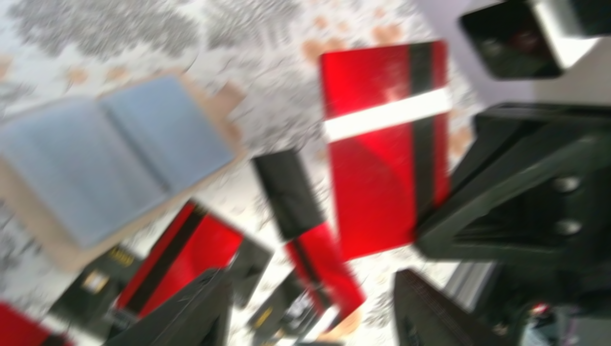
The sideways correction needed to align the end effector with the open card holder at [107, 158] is 150 mm to the left.
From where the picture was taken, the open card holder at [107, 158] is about 227 mm away.
